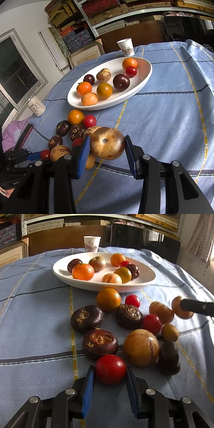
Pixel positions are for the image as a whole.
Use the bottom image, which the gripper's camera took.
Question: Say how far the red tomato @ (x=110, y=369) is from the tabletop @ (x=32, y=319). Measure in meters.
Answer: ~0.154 m

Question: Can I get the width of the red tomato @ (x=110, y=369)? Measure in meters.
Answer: ~0.030 m

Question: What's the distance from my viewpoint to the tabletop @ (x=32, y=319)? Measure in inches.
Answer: ~6.7 in

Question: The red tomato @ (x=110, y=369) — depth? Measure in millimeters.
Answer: ~108 mm

